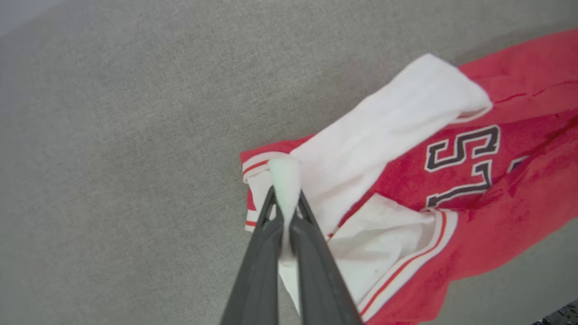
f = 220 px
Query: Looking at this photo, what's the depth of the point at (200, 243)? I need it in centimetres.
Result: Its depth is about 19.0 centimetres.
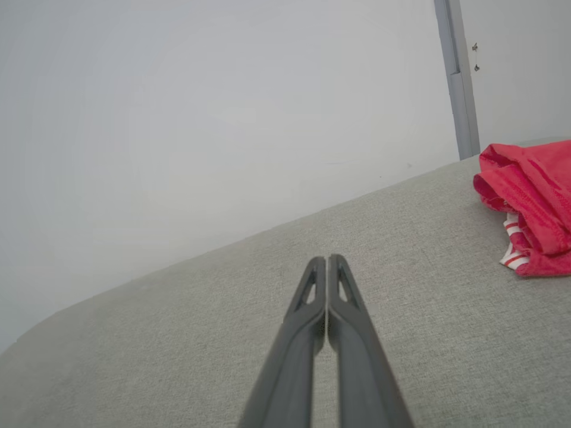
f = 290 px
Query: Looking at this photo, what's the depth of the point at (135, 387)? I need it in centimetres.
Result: Its depth is about 30.2 centimetres.
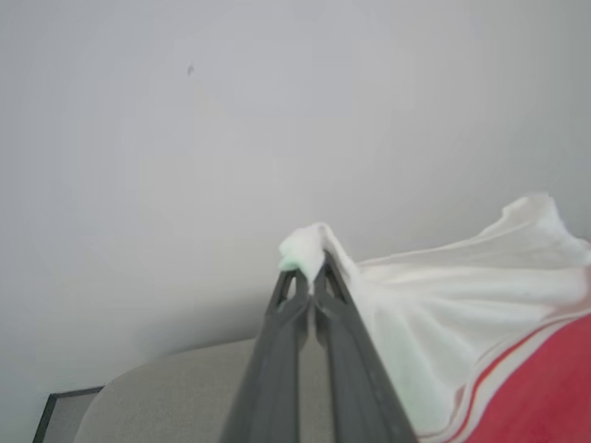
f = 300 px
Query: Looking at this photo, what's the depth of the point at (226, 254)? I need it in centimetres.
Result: Its depth is about 44.8 centimetres.
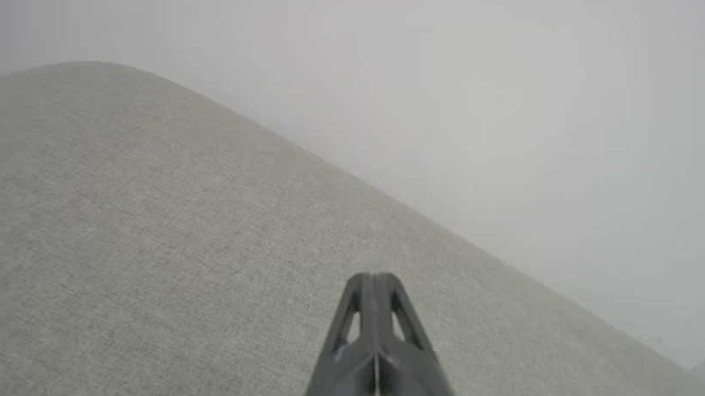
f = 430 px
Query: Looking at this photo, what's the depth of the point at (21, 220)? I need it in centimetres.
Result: Its depth is about 22.6 centimetres.
